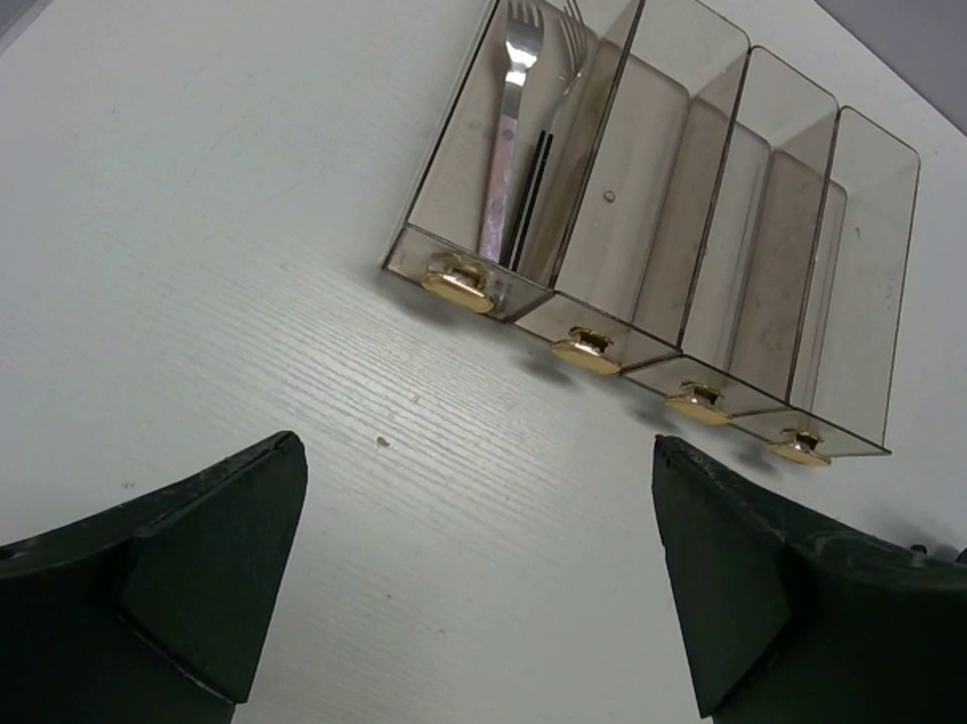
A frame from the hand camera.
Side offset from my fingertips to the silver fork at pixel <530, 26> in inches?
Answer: 0.9 in right.
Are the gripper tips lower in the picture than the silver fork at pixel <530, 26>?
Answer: Yes.
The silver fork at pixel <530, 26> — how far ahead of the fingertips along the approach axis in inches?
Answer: 12.9 in.
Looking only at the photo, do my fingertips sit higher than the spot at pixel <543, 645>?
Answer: Yes.
